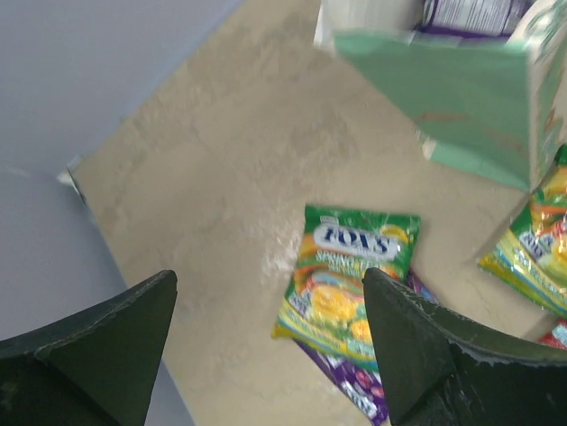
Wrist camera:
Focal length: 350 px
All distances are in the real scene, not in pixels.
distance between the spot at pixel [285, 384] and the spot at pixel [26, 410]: 0.41 meters
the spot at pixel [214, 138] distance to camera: 0.51 meters
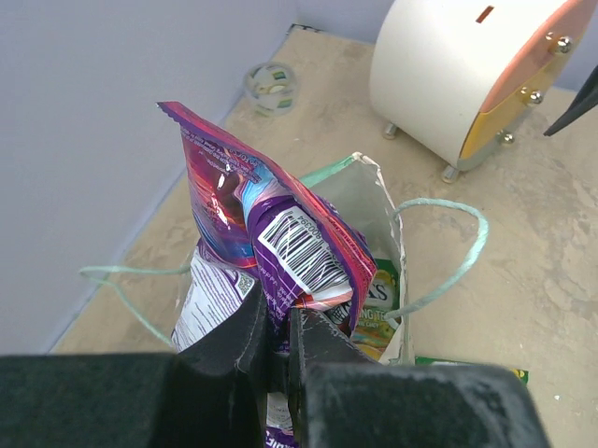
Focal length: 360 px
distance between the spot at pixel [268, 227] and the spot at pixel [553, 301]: 0.50 meters
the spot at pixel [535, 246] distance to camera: 0.52 meters
